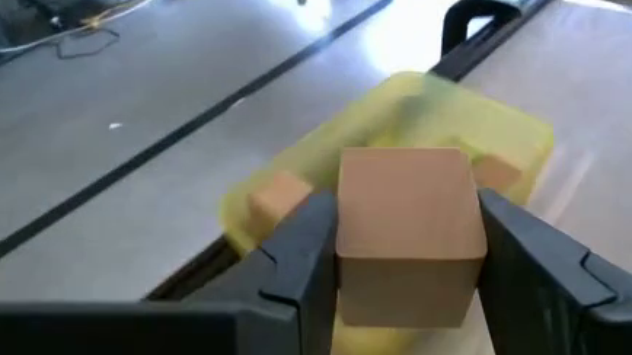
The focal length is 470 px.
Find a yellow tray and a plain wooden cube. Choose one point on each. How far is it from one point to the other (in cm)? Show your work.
Yellow tray: pixel (420, 112), depth ≈ 36.6 cm
Plain wooden cube: pixel (409, 221), depth ≈ 9.3 cm
Difference in the image plane ≈ 5.5 cm
Depth difference = 36.6 - 9.3 = 27.3 cm
Distance = √(difference in the image plane² + depth difference²) = √(5.5² + 27.3²) = 27.8 cm
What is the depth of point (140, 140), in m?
1.811
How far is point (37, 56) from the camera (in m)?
2.437
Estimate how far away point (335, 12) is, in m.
2.515
